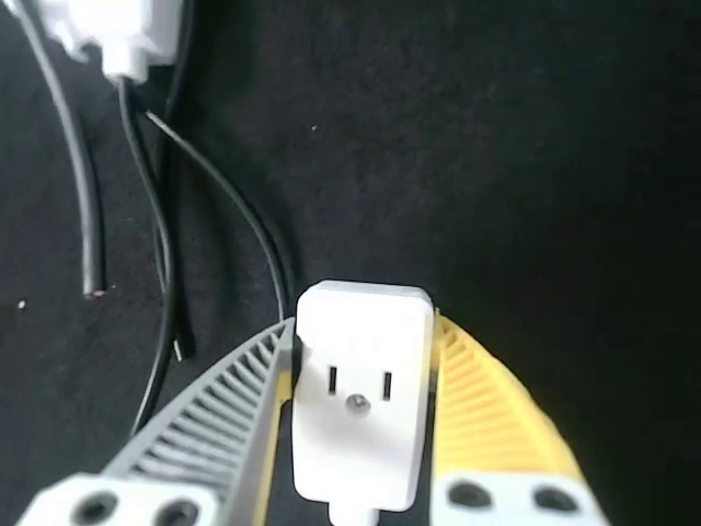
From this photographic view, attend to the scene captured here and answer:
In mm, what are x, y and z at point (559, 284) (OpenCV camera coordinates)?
(52, 7, 117)

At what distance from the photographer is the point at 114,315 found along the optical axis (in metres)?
0.152

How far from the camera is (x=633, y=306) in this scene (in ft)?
0.371

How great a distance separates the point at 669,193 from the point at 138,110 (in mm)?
135

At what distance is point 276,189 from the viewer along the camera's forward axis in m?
0.136

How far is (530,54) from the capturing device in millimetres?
117

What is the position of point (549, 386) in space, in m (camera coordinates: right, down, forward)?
(0.050, 0.031, 0.119)

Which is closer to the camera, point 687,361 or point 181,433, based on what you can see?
point 181,433

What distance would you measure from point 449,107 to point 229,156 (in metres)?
0.061

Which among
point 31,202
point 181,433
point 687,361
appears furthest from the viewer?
point 31,202

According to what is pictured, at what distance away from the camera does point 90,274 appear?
112 millimetres

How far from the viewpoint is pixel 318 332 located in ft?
0.371

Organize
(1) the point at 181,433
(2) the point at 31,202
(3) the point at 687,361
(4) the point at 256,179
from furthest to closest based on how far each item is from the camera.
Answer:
(2) the point at 31,202 → (4) the point at 256,179 → (3) the point at 687,361 → (1) the point at 181,433

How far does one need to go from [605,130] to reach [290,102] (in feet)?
0.253

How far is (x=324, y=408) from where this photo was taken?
11.5 cm

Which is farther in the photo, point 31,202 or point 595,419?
point 31,202

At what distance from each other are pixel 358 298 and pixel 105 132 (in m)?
0.096

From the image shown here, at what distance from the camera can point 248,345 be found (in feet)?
0.367

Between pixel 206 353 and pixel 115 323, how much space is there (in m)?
0.032

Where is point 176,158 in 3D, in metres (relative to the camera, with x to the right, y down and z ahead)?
(-0.047, -0.028, 0.144)

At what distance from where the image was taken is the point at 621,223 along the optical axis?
0.113m

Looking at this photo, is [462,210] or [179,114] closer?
[462,210]

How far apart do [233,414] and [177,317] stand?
6.2 centimetres
